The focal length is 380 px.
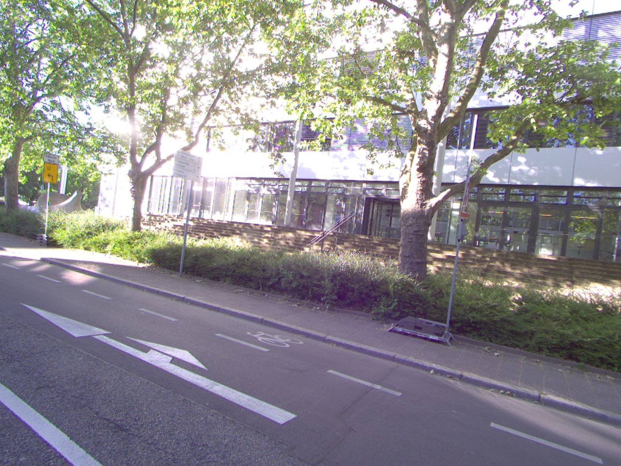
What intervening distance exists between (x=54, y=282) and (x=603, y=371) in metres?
10.8

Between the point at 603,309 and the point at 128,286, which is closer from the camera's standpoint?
the point at 603,309

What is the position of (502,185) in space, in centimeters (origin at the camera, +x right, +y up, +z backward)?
(943, 223, -1930)

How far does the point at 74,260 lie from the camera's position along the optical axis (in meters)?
11.9

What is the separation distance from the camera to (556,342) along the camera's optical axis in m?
6.80

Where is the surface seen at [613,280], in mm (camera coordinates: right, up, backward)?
(9738, -1469, -12697)

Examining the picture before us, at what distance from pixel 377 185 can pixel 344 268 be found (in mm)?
19200

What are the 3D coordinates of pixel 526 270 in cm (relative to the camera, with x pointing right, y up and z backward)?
(751, -125, -1360)

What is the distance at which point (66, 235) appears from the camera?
14.3m

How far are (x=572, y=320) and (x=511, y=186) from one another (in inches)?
518

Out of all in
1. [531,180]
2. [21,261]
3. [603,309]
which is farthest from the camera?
[531,180]

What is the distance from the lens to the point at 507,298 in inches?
321

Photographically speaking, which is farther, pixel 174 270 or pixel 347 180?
pixel 347 180

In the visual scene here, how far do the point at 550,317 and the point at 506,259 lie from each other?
7.56 metres

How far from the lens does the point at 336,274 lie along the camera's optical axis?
892cm

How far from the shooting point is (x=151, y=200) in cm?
3256

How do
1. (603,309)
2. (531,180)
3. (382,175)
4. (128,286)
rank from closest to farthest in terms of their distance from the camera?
1. (603,309)
2. (128,286)
3. (531,180)
4. (382,175)

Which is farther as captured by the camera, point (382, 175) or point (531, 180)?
point (382, 175)

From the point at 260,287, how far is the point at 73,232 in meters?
9.12

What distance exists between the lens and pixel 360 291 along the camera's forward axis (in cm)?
856

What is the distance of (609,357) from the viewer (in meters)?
6.51

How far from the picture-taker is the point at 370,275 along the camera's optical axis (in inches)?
342

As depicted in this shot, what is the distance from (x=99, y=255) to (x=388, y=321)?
423 inches
